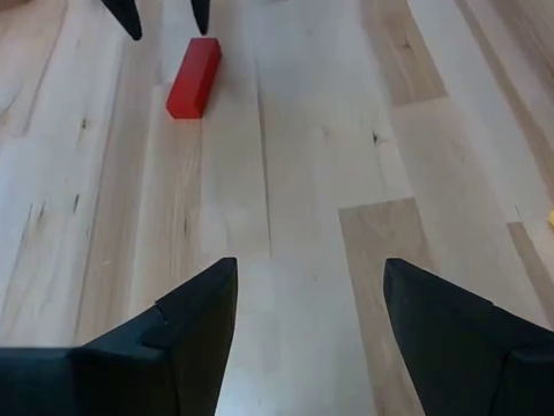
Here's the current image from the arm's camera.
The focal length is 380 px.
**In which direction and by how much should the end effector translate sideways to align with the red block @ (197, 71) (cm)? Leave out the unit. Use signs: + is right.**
-7.4

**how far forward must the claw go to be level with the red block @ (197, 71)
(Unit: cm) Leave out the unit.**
21.1

